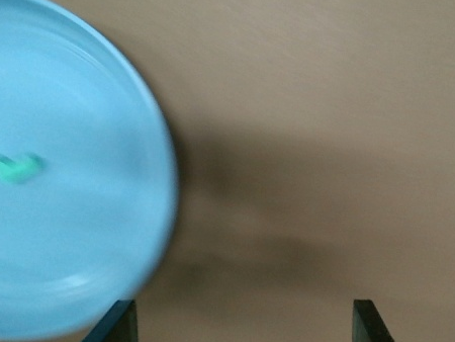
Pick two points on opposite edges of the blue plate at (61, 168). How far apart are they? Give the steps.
Physical size ≈ 18.3 cm
Edges: (60, 7), (60, 334)
Size in the image = 334 − 7 = 327 px
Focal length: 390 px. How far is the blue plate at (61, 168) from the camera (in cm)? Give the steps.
Distance from the camera = focal length × physical size ÷ size in the image = 390 × 18.3 ÷ 327 = 21.8 cm
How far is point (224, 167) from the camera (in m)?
0.24
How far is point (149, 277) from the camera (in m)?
0.25
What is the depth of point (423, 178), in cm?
24.6
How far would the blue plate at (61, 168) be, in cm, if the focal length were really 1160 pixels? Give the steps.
Distance from the camera = focal length × physical size ÷ size in the image = 1160 × 18.3 ÷ 327 = 64.9 cm
